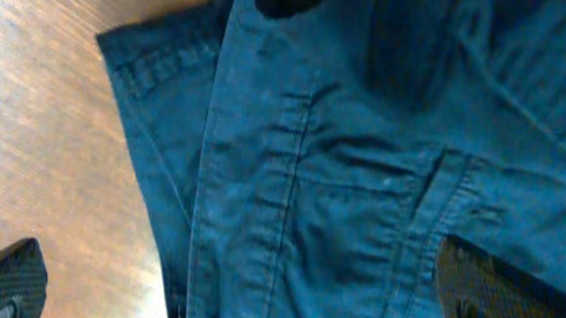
How far is it, along the gripper's heading, from the fingertips to the navy cloth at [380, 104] in cm?
9.6

Is the gripper to the left of the navy cloth in the image?
yes

